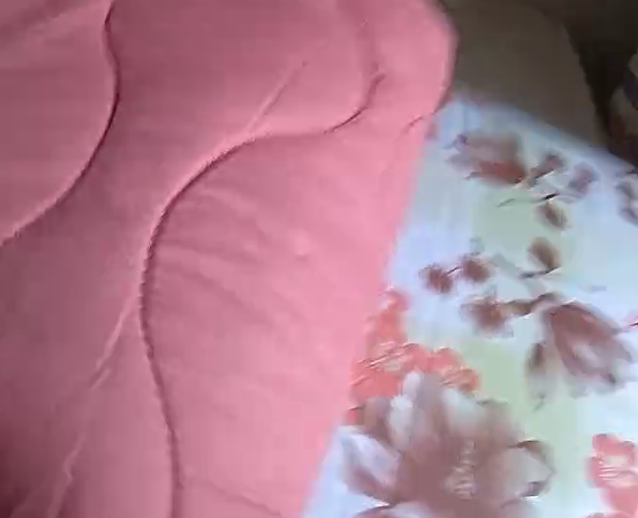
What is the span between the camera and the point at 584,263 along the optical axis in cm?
27.8

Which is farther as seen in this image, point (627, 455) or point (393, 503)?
point (627, 455)

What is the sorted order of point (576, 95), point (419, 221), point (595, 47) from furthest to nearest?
point (595, 47)
point (576, 95)
point (419, 221)

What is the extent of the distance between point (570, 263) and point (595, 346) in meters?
0.047

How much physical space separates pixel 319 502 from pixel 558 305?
147 millimetres

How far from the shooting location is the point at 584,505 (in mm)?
196

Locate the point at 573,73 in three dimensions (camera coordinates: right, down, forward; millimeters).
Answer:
(372, -288, 780)

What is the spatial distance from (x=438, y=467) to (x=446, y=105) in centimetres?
21.7

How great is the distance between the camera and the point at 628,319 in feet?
0.860

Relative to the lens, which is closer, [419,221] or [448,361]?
[448,361]

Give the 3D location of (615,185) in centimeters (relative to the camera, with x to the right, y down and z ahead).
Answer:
(18.3, -5.5, 33.2)

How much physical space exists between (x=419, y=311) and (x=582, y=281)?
96 mm

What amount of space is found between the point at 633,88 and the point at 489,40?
208mm

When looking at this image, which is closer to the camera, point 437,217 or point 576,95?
point 437,217

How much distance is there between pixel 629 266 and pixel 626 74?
21.99 inches

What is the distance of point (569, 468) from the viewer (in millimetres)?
204

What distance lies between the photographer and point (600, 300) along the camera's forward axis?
265 millimetres

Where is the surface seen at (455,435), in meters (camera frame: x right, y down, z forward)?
(0.051, 0.061, 0.203)

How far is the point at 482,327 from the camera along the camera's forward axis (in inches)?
9.33

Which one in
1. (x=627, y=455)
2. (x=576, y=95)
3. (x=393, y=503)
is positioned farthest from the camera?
(x=576, y=95)

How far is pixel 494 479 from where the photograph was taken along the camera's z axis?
195 mm

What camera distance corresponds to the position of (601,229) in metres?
0.299

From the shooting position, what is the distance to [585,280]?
27.0 cm
